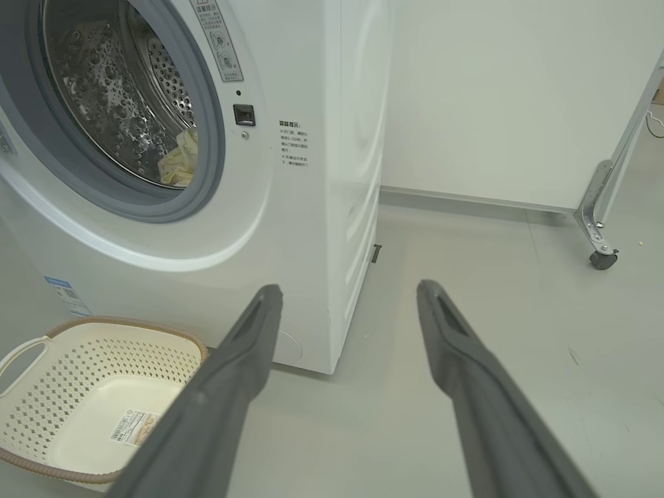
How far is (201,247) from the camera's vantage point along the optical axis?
510mm

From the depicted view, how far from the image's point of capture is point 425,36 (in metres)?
0.78

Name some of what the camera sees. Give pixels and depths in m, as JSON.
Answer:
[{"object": "white washing machine", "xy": [297, 228], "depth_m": 0.413}, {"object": "basket", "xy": [81, 366], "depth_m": 0.597}, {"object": "caster", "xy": [603, 259], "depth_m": 0.827}]

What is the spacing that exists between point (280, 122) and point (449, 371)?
306 mm

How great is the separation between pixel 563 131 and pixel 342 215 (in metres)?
0.73

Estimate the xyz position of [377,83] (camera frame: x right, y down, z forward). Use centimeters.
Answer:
(6.7, -24.6, 50.5)

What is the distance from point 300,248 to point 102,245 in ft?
1.15

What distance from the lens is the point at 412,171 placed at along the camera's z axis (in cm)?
98.3

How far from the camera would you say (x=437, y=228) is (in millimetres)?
999

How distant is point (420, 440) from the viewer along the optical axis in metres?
0.54

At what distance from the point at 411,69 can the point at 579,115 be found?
1.422 feet

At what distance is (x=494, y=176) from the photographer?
36.99 inches

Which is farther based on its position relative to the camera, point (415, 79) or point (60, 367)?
point (415, 79)

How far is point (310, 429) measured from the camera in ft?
1.83

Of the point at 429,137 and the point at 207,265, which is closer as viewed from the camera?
the point at 207,265

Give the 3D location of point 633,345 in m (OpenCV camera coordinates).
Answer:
(0.621, 0.200, 0.661)

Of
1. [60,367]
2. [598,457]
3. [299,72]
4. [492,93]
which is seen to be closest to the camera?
[299,72]

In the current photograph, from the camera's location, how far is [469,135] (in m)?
0.89
